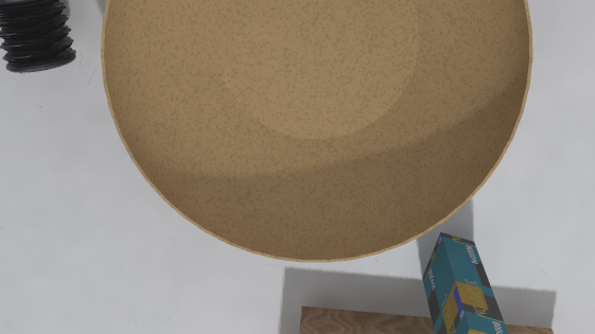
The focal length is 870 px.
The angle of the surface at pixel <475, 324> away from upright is 1°.
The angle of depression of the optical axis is 69°.
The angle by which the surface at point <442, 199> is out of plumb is 15°.
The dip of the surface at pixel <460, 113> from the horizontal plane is 47°.
